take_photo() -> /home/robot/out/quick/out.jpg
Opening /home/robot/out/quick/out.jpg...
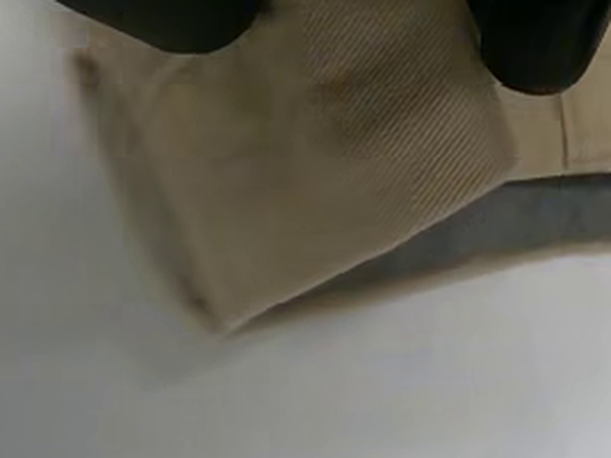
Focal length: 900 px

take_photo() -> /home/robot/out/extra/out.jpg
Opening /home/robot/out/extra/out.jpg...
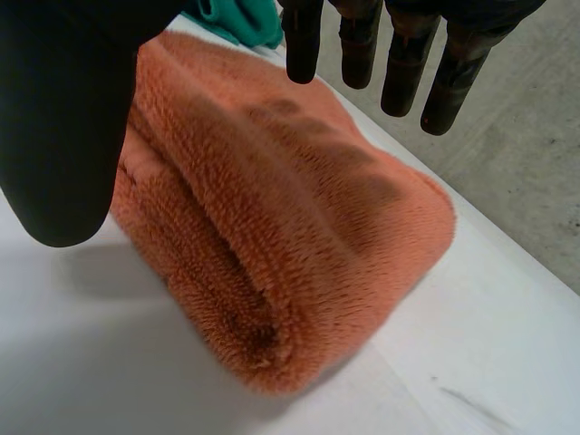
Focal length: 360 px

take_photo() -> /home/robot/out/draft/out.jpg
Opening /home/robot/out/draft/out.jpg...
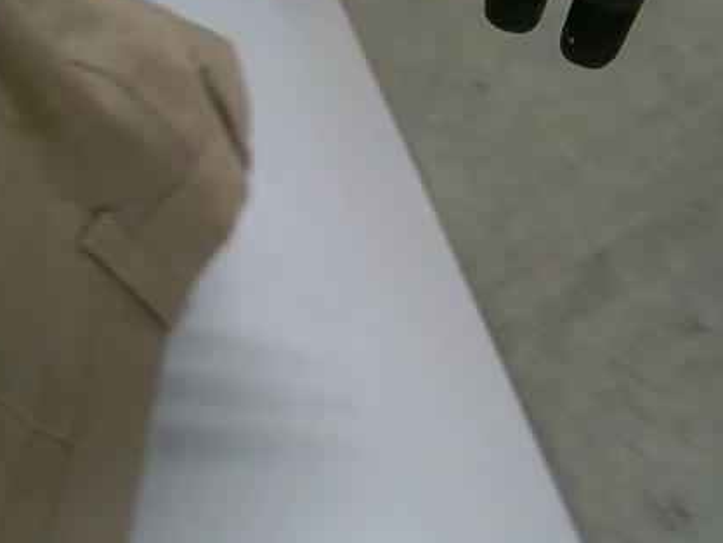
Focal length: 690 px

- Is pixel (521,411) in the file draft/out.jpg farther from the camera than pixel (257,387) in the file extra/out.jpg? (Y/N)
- Y
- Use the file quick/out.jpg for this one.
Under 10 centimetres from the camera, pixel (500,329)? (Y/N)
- N
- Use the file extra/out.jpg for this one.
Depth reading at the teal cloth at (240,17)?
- 52.9 centimetres
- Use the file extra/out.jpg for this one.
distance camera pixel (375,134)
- 62.8 centimetres
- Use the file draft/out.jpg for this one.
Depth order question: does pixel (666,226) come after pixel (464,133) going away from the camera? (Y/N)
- N
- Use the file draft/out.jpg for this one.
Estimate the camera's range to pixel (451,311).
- 59.1 centimetres
